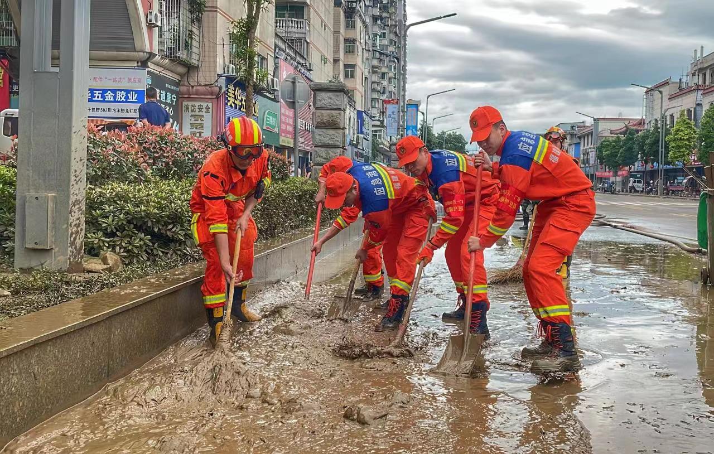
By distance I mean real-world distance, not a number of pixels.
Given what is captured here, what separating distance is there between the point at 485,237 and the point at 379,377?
1.20 m

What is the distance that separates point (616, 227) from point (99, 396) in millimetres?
15019

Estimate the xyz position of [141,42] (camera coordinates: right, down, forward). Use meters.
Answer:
(-5.52, -4.73, 17.92)

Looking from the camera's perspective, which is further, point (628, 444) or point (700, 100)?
point (700, 100)

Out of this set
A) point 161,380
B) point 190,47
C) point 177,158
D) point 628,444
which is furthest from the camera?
point 190,47

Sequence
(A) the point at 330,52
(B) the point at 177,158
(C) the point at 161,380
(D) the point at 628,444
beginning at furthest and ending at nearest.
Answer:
(A) the point at 330,52 → (B) the point at 177,158 → (C) the point at 161,380 → (D) the point at 628,444

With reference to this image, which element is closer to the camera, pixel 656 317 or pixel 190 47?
pixel 656 317

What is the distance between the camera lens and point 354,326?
19.7 ft

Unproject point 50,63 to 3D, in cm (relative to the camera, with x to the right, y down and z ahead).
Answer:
(-242, -129, 552)

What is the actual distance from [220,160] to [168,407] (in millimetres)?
1945

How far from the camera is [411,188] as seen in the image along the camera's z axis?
5.94m

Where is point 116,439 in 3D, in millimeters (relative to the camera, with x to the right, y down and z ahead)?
(-1124, 994, 3277)

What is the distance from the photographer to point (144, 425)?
3.45m

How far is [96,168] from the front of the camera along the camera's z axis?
23.6 ft

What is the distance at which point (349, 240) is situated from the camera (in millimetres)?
13000

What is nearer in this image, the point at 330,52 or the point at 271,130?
the point at 271,130

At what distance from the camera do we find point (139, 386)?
153 inches

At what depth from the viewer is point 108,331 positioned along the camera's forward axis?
401 cm

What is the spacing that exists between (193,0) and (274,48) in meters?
9.17

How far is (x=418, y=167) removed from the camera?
5.53 metres

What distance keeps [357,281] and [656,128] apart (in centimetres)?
6111

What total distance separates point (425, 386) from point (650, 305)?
350 cm

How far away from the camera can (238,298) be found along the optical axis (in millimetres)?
5711
